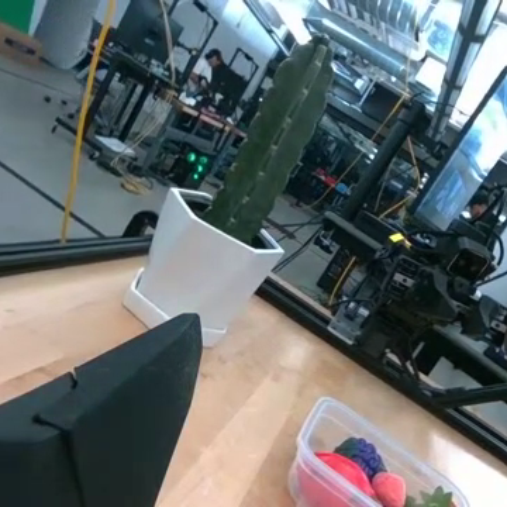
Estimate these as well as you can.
Image-frame vertical shift to point the jaws at the pink fruit seen at (389, 485): Down.
the pink fruit seen at (389, 485) approach-axis distance ahead of gripper: 0.207 metres.
side offset from the jaws to the pink fruit seen at (389, 485): Right by 0.053 metres.
